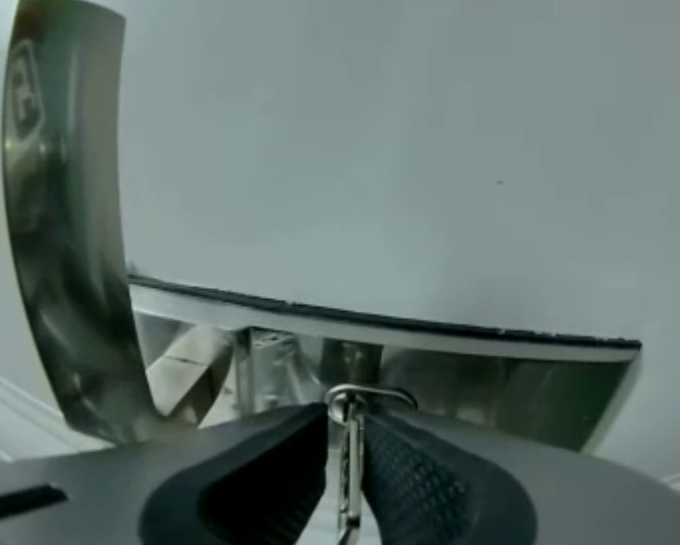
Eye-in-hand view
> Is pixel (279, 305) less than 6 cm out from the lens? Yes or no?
no
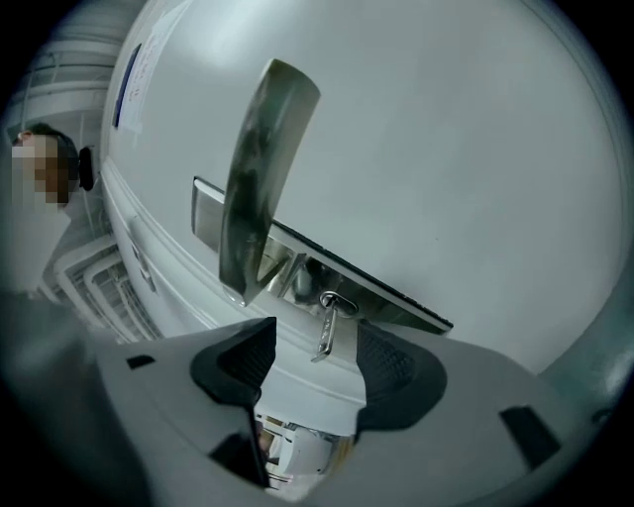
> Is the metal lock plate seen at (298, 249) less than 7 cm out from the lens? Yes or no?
no
